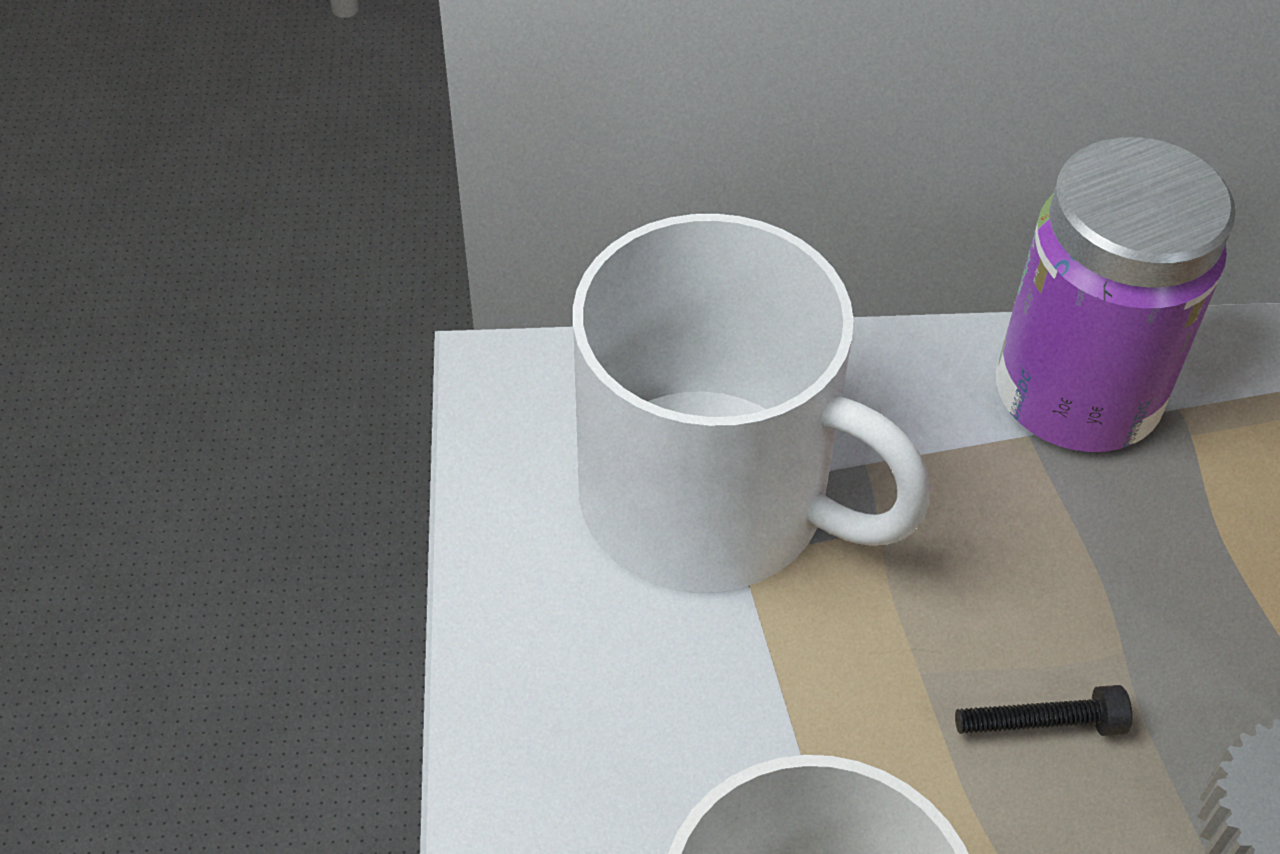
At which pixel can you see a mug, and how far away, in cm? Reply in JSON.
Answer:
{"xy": [721, 355], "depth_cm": 58.1}

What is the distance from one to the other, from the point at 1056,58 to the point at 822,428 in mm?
472

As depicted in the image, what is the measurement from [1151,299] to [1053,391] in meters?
0.055

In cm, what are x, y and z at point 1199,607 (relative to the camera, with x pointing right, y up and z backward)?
(18.4, -5.9, -55.0)

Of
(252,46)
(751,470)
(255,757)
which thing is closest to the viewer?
(751,470)

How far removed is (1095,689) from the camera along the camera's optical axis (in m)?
0.520

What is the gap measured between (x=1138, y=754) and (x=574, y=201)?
54.2 centimetres

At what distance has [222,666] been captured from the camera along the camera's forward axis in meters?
1.287

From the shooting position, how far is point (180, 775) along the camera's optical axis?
1.231m

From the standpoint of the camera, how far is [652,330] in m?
0.565

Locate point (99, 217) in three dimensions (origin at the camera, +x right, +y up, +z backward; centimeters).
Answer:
(-51.0, 19.8, -157.7)

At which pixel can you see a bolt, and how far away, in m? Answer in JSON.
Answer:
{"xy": [1095, 711], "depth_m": 0.514}

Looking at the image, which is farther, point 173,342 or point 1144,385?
point 173,342

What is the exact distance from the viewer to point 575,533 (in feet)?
1.859

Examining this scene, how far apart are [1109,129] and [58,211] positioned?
40.76 inches

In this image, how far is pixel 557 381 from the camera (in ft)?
1.991

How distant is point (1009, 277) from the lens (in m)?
1.040

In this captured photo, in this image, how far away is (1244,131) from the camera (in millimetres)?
952

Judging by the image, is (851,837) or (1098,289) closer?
(851,837)
